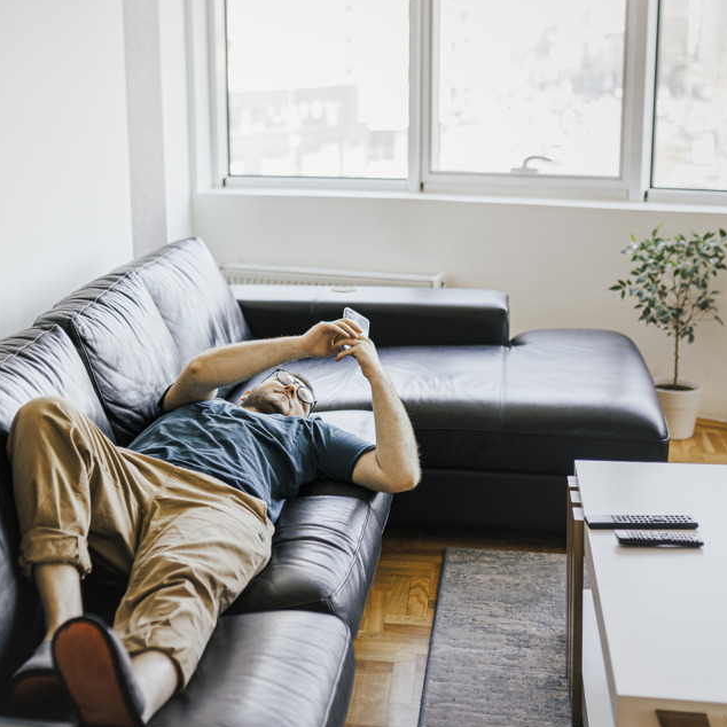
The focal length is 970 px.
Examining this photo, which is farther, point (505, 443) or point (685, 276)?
point (685, 276)

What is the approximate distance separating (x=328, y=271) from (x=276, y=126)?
2.72 ft

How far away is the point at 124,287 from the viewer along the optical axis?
2.62m

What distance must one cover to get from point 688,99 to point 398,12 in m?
1.33

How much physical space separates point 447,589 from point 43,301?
61.0 inches

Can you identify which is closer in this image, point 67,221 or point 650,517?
point 650,517

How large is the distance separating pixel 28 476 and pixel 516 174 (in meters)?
3.05

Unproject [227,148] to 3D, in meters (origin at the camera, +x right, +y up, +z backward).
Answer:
(-0.65, 1.04, -4.66)

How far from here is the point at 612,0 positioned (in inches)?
155

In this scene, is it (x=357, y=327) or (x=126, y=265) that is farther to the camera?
(x=126, y=265)

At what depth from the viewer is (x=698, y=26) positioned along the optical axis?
3821 mm

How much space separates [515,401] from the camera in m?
2.77

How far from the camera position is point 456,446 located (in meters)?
2.77

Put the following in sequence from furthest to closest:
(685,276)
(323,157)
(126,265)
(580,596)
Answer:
1. (323,157)
2. (685,276)
3. (126,265)
4. (580,596)

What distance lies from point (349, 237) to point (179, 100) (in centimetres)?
96

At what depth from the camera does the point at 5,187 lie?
2.83 m

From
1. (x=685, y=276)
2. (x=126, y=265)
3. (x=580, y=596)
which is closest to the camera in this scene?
(x=580, y=596)

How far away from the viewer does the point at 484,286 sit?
4.18m

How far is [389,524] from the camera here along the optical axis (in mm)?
2989

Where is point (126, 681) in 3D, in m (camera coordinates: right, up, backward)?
(-0.30, -0.41, -1.27)

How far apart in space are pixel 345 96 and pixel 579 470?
277 centimetres

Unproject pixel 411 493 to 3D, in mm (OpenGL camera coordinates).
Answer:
(139, -379, -2838)

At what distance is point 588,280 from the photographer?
401cm
